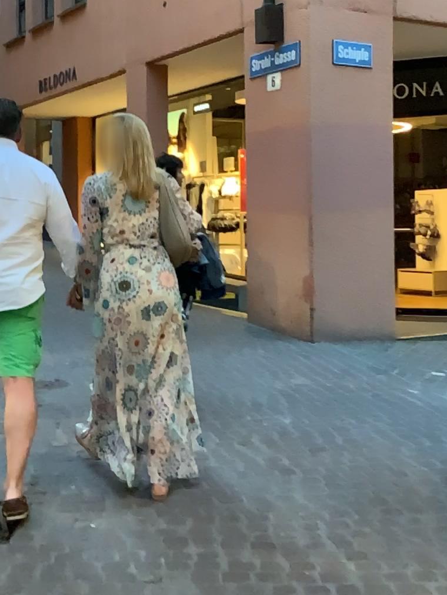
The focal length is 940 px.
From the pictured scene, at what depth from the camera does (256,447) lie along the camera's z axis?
188 inches

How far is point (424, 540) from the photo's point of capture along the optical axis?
11.9 feet

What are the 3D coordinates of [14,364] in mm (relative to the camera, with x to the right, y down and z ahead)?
(-887, 284, 3975)

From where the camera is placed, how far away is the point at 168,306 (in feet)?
13.6

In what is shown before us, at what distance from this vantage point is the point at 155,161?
419 cm

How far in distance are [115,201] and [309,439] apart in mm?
1651

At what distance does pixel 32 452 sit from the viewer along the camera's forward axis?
186 inches

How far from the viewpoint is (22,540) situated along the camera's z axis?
3.61m

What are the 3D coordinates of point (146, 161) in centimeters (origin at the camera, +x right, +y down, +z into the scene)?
(-34, -61, 416)

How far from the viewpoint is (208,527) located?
3760 mm

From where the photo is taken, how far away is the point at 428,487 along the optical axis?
421 centimetres

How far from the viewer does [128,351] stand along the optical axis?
4152 millimetres

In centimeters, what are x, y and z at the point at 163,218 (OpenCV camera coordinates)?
(-26, -35, 415)
